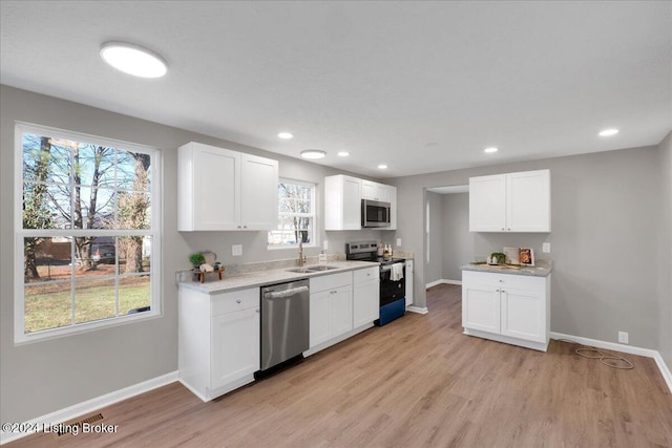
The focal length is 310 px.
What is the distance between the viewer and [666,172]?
9.96 feet

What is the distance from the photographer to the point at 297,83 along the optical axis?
201 cm

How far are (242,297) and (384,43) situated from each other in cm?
226

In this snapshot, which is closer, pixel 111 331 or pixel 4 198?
pixel 4 198

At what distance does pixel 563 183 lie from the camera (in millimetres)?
3957

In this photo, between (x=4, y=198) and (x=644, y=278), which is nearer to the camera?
(x=4, y=198)

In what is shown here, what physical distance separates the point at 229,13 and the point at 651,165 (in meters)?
4.57

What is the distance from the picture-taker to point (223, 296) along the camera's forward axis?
2592mm

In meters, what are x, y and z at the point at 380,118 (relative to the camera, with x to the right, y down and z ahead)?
(0.38, -0.91, 2.63)

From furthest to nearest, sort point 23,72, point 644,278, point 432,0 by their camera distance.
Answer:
point 644,278, point 23,72, point 432,0

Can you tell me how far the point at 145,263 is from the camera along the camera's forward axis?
280 centimetres

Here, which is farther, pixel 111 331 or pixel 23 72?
pixel 111 331

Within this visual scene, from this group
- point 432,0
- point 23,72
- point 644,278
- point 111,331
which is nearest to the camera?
point 432,0

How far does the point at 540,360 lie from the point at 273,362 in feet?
9.42

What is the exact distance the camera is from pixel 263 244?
3.69 m

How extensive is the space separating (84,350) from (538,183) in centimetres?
498

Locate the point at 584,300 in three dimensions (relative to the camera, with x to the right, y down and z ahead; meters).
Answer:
(3.11, 0.96, 3.82)

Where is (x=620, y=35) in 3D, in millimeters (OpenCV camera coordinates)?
(1387, -923, 1491)

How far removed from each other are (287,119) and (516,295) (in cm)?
332

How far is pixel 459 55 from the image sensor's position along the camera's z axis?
5.49 feet

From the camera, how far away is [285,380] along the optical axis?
2.92 meters

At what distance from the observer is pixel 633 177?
3.56m

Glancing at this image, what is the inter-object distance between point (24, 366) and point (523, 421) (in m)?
3.61
